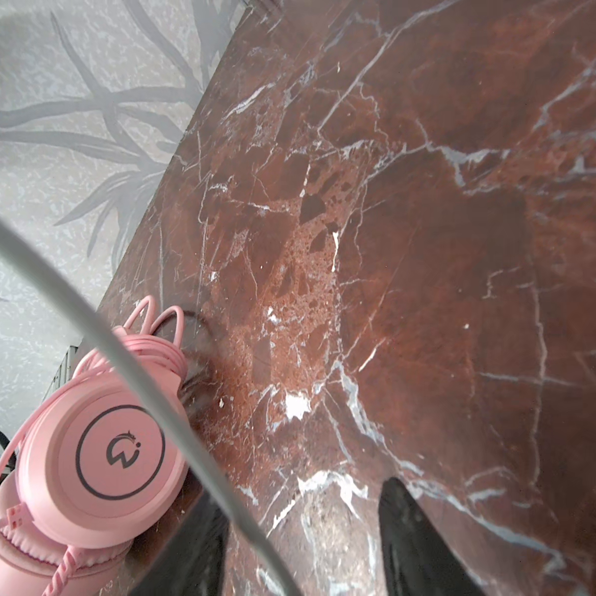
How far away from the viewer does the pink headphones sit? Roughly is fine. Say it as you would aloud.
twenty centimetres
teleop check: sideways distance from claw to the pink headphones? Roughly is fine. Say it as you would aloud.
twelve centimetres to the left
